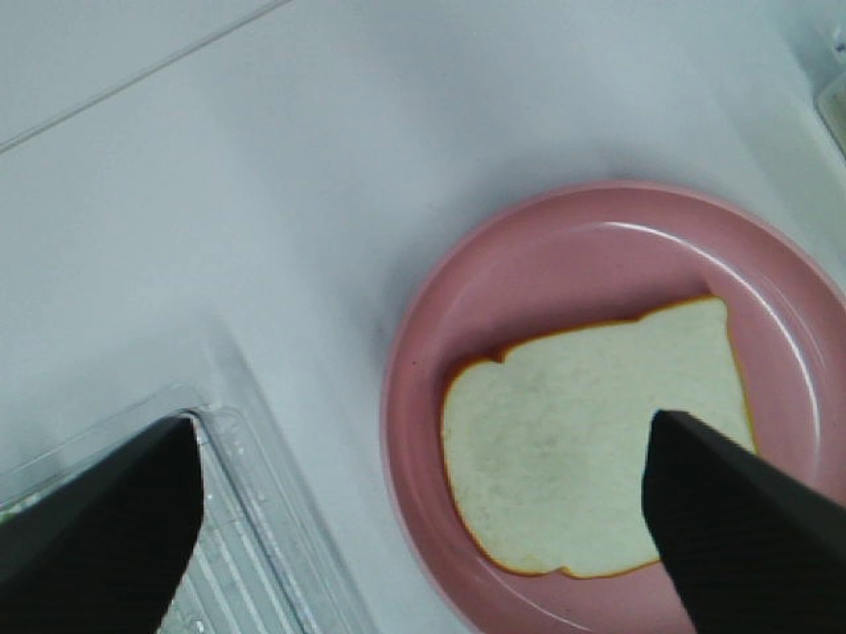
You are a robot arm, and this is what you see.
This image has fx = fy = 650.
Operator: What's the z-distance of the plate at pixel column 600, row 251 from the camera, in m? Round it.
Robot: 0.30
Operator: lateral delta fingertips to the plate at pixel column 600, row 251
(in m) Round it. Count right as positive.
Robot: 0.09
